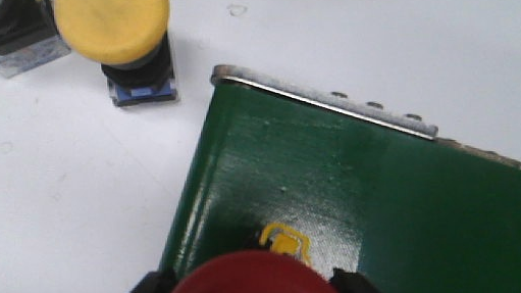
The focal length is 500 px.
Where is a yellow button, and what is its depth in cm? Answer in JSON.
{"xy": [111, 9], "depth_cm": 16.9}
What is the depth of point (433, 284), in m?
0.174
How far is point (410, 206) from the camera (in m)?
0.175
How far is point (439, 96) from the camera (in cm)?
25.2
